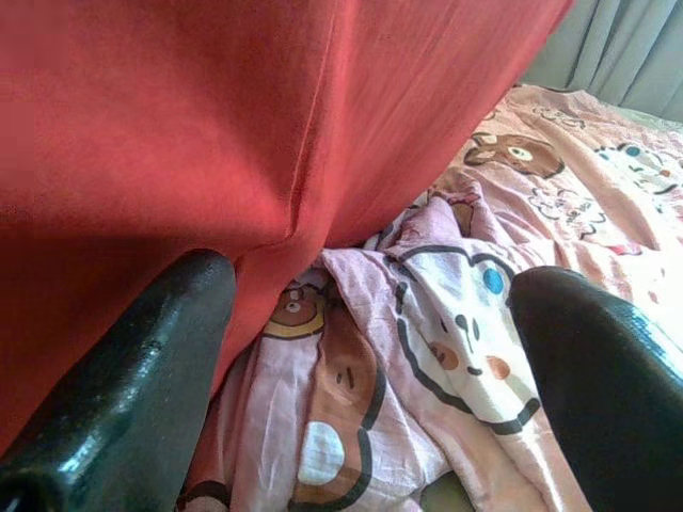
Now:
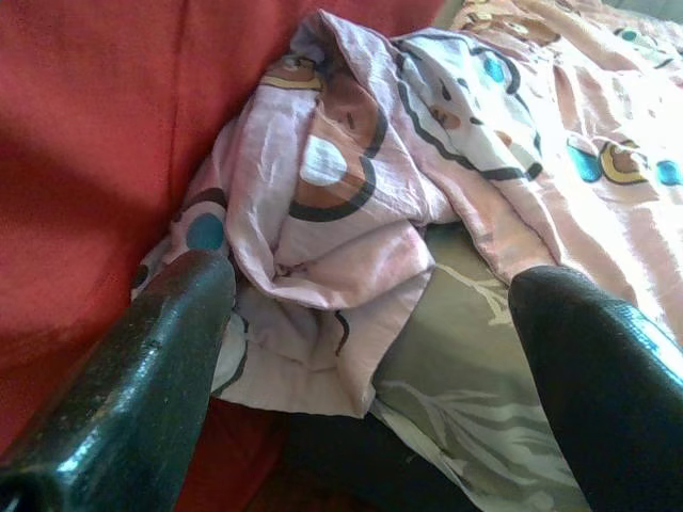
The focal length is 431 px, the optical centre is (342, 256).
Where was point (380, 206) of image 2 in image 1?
[376, 496]
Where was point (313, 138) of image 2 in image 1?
[312, 423]
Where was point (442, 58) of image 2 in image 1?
[441, 285]
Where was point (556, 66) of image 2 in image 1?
[556, 243]
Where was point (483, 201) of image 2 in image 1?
[481, 452]
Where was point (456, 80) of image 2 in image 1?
[454, 320]
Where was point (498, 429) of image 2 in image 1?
out of view
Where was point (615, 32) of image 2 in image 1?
[618, 147]
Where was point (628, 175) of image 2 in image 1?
hidden
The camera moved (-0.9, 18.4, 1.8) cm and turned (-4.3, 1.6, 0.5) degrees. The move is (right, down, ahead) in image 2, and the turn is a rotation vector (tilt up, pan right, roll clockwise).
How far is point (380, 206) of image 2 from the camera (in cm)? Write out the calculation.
Same point in image 1: (376, 496)
Lens distortion: small
Without the rotation = (376, 496) rotated by (4.3, -1.6, -0.5) degrees = (365, 455)
Disparity in y = 455 - 206 = 249 px
Pixels from centre = 455 - 256 = 199 px
Depth = (focal length · move down - pixels from centre · move ahead) / disparity = (431 · 18.4 - 199 · 1.8) / 249 = (7930.4 - 358.2) / 249 = 7572.2 / 249 = 30.4 cm
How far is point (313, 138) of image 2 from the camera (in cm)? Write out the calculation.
Same point in image 1: (312, 423)
Lens distortion: small
Without the rotation = (312, 423) rotated by (4.3, -1.6, -0.5) degrees = (302, 387)
Disparity in y = 387 - 138 = 249 px
Pixels from centre = 387 - 256 = 131 px
Depth = (focal length · move down - pixels from centre · move ahead) / disparity = (431 · 18.4 - 131 · 1.8) / 249 = (7930.4 - 235.8) / 249 = 7694.6 / 249 = 30.9 cm
